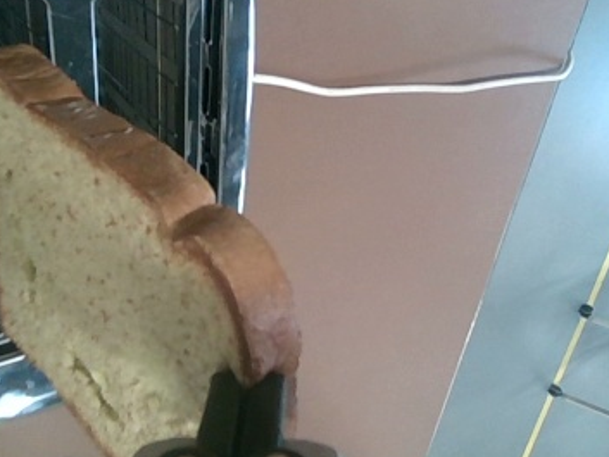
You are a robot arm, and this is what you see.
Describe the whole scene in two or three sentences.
A black gripper at the bottom of the view holds a thick piece of bread with a browned crust, next to a shiny metal object with a dark wire grid inside. Behind them is a plain pinkish-brown surface with a white cord running across it. To the right is a grey-blue area with a thin yellow strip and small dark round pieces.

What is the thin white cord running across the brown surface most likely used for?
Carrying electrical power

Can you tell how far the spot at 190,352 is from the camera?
About 16.6 centimetres.

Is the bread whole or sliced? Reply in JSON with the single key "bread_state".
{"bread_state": "sliced"}

